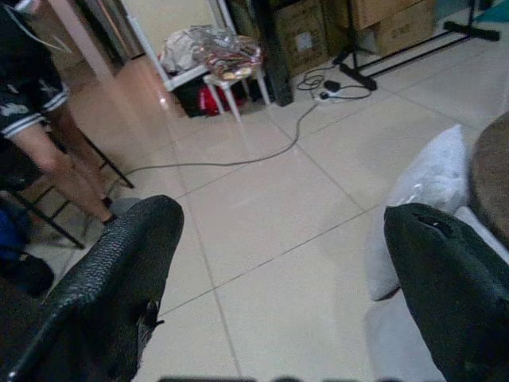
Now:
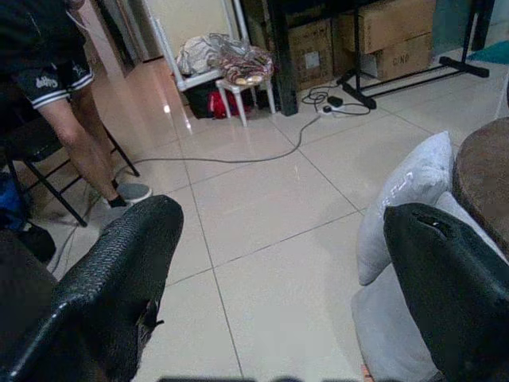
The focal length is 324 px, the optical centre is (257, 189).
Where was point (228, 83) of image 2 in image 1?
[216, 79]
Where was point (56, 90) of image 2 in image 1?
[27, 115]
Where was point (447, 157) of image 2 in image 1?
[461, 160]
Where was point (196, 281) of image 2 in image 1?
[197, 304]
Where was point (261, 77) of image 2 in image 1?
[250, 69]
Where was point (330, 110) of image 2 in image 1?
[327, 96]
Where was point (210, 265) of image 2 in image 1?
[211, 285]
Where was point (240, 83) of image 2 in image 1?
[228, 77]
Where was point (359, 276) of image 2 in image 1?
[369, 290]
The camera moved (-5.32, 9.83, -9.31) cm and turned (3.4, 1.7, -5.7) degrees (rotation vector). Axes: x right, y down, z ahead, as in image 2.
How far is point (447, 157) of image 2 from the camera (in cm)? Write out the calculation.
Match in image 1: (461, 160)
Lens distortion: small
Corrected for the turn = (461, 160) rotated by (-3.4, -1.7, 5.7) degrees = (448, 199)
Shift in y = 199 - 157 = 42 px
Pixels from centre = 199 - 189 = 10 px
Depth = (focal length * move down - pixels from centre * move ahead) / shift = (324 * 9.83 - 10 * (-9.31)) / 42 = (3184.92 - (-93.1)) / 42 = 3278.02 / 42 = 78.0 cm
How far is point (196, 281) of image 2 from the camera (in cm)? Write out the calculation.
Match in image 1: (197, 304)
Lens distortion: small
Corrected for the turn = (197, 304) rotated by (-3.4, -1.7, 5.7) degrees = (173, 320)
Shift in y = 320 - 281 = 39 px
Pixels from centre = 320 - 189 = 131 px
Depth = (focal length * move down - pixels from centre * move ahead) / shift = (324 * 9.83 - 131 * (-9.31)) / 39 = (3184.92 - (-1219.61)) / 39 = 4404.53 / 39 = 112.9 cm
